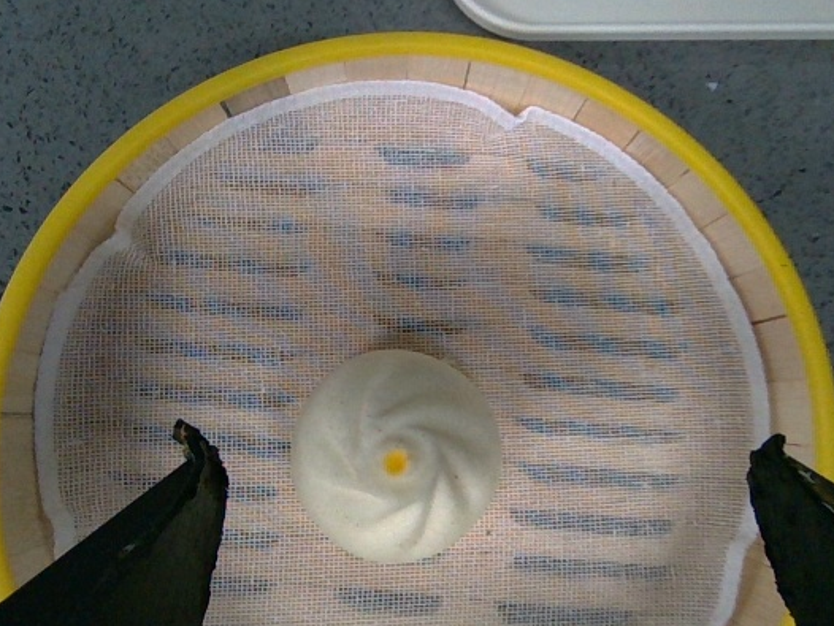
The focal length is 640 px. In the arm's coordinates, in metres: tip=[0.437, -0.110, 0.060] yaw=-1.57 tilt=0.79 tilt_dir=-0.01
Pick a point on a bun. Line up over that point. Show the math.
Bun: at (395, 476)
Spot straight below the gripper: (458, 473)
Error right in the picture ≈ -0.016 m
Error up in the picture ≈ -0.001 m
Picture right, in the arm's axes = (cos(yaw), sin(yaw)) = (cos(-1.57), sin(-1.57)) = (0.001, -1.000)
Picture up, in the arm's axes = (-sin(yaw), cos(yaw)) = (1.000, 0.001)
Move = error right * picture right + error up * picture up = -0.016 * (0.001, -1.000) + (-0.001) * (1.000, 0.001) = (-0.001, 0.016) m
Target = tip + move = (0.437, -0.110) + (-0.001, 0.016) = (0.436, -0.094) m
Distance to move = sqrt((-0.001)^2 + 0.016^2) = 0.016 m
Lined up to begin with (within 0.02 m)? 0.016 < 0.02, so yes
